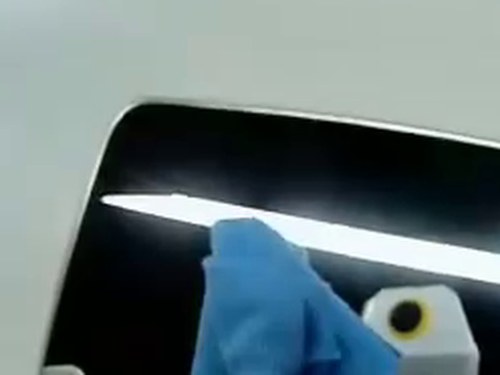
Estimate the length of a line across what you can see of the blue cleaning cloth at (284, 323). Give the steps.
Physical size ≈ 4.8 cm
Opposite edges: (202, 313), (378, 335)
Apparent size = √((378 − 202)² + (335 − 313)²) = 177 px
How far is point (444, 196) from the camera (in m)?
0.128
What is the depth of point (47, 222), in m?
0.194
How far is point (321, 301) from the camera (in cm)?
11.0
